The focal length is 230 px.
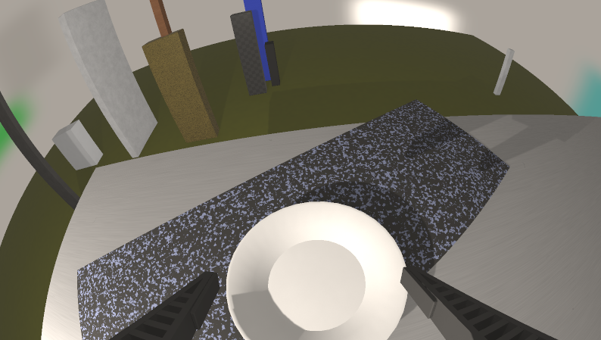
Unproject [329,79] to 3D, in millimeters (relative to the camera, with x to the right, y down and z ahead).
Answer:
(287, -898, 2110)

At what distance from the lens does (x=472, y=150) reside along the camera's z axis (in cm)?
27.2

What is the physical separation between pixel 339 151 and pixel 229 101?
196.4 centimetres

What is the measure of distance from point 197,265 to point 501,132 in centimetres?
50.8

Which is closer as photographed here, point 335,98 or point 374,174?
point 374,174

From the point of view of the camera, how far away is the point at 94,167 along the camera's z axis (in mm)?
1655

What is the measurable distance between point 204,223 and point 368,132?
0.817ft

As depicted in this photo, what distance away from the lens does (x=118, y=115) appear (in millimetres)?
1380

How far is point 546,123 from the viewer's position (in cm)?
30.4

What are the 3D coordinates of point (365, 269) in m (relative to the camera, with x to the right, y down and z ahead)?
(0.058, 0.090, 0.186)

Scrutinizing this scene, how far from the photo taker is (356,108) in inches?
67.86

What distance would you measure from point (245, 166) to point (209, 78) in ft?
8.901

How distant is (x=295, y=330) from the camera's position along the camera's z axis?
0.156 meters

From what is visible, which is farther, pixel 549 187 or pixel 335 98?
pixel 335 98

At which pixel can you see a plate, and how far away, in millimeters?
[316, 281], 185 millimeters

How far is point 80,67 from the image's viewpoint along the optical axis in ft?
3.097

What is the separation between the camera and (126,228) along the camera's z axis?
24.4 cm

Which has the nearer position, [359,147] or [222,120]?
[359,147]
